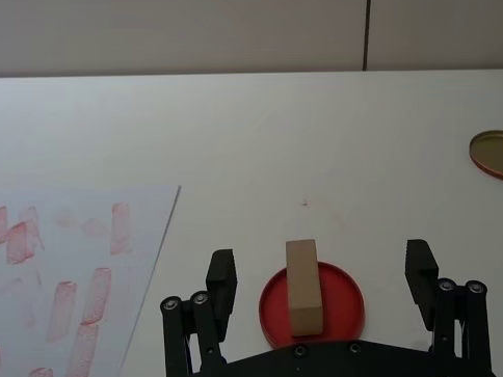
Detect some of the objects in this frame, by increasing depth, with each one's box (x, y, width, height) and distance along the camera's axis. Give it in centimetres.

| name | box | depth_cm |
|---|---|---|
| wooden block | [286, 240, 37, 96] | 22.7 |
| red round lid | [259, 262, 106, 86] | 26.0 |

